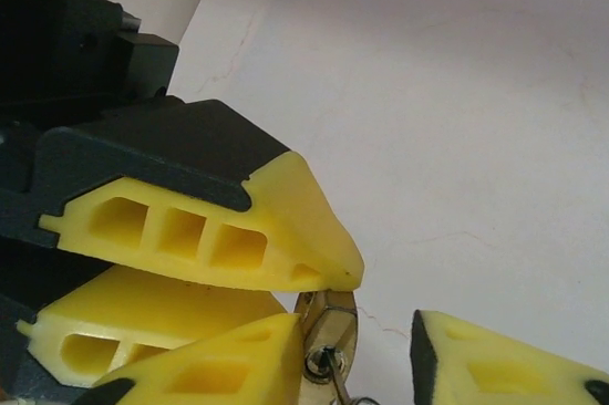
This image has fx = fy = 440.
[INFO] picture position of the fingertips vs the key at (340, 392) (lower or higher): higher
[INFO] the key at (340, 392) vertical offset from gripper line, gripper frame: 1.0 centimeters down
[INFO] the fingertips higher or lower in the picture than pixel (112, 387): higher
